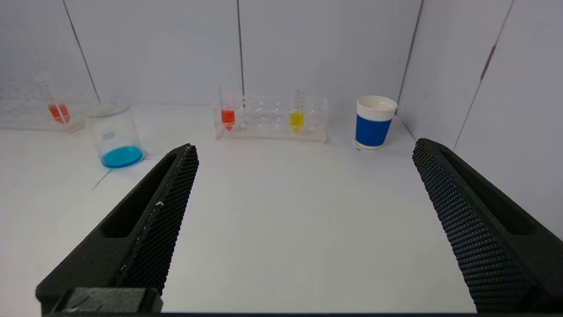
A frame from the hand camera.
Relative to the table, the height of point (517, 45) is 23.5 cm.
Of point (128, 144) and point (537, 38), point (537, 38) is higher.
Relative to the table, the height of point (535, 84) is 20.6 cm.
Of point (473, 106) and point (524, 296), point (524, 296) is higher.
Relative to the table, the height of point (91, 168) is 0.0 cm.
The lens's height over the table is 30.9 cm.
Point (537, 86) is 20.5 cm above the table.
